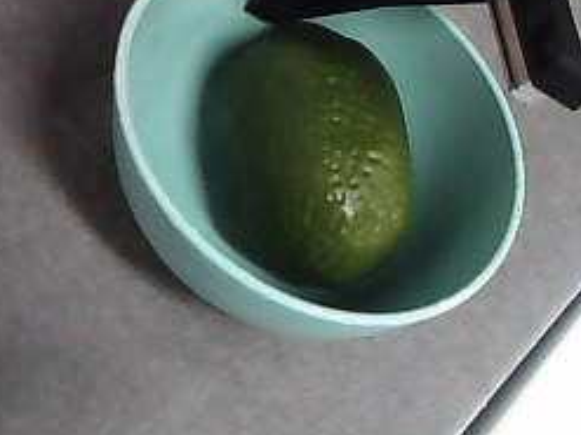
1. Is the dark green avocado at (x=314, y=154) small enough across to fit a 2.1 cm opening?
No
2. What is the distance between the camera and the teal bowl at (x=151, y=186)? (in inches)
Roughly 10.5 in
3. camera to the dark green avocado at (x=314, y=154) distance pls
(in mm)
Roughly 294 mm
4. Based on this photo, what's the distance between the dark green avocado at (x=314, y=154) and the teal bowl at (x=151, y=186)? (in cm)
Roughly 4.7 cm
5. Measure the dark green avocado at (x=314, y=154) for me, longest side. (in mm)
Roughly 78 mm
